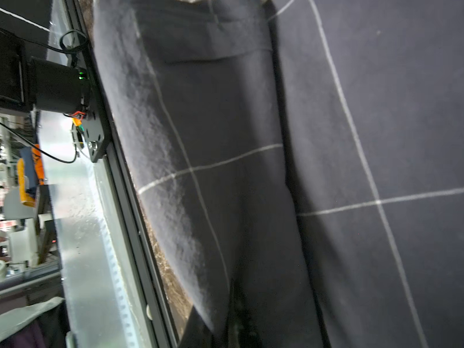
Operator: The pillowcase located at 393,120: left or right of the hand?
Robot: right
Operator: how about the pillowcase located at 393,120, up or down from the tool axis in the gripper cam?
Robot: up
